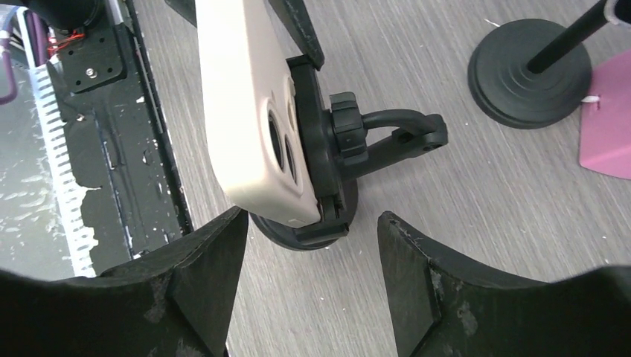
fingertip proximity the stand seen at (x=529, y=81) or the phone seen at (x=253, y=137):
The phone.
